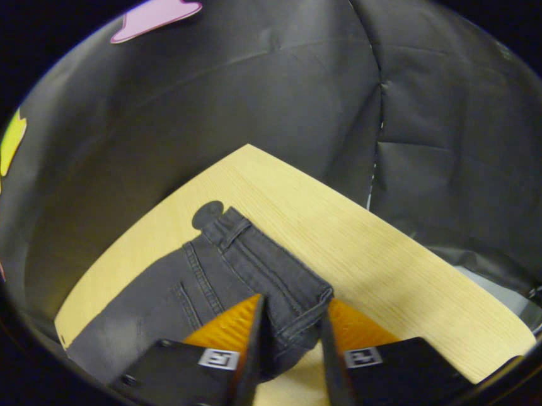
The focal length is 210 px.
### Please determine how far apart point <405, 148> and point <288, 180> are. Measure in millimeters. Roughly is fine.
They're about 494 millimeters apart.

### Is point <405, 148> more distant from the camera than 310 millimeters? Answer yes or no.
yes

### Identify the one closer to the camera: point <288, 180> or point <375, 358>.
Should be point <375, 358>.

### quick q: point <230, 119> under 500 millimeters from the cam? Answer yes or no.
yes

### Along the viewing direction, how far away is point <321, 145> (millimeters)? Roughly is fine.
Its depth is about 446 millimeters.

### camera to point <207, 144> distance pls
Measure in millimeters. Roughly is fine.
It's 328 millimeters away.

